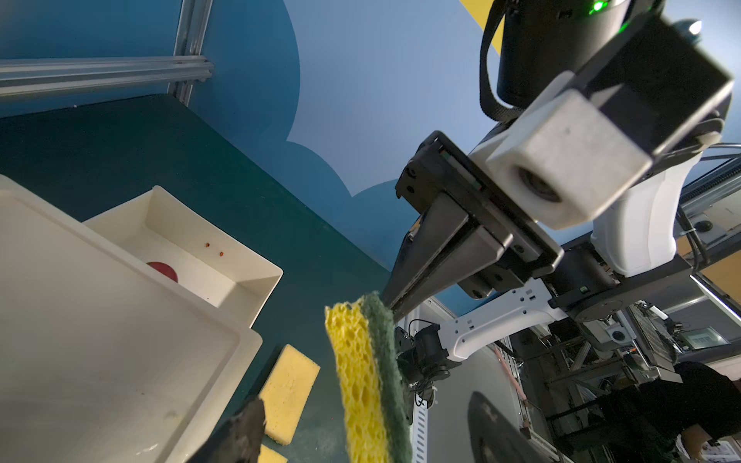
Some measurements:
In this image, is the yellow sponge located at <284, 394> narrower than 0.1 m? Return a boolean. True
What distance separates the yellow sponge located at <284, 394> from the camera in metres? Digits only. 0.376
